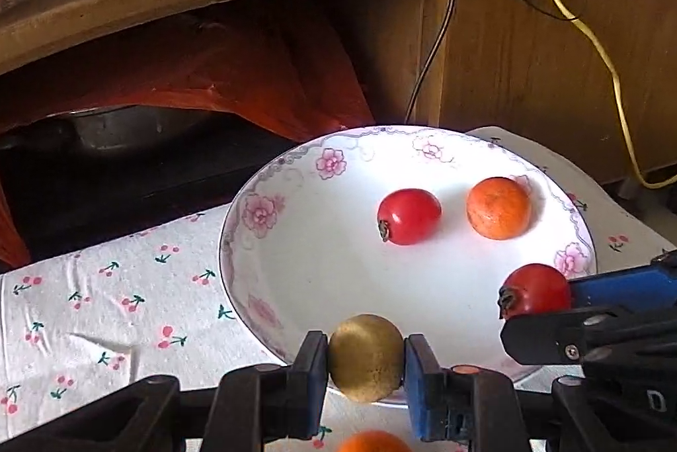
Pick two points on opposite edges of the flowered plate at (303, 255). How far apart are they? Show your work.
True size ≈ 18.1 cm
Opposite edges: (221, 234), (595, 264)
Apparent size = √((595 - 221)² + (264 - 234)²) = 375 px
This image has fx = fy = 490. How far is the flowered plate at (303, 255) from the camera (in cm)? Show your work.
Distance from the camera = focal length × true size / apparent size = 490 × 18.1 / 375 = 23.7 cm
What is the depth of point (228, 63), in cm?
34.8
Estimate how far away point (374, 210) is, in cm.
28.3
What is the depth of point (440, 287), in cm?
24.4
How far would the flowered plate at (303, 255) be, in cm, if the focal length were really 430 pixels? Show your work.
Distance from the camera = focal length × true size / apparent size = 430 × 18.1 / 375 = 20.8 cm
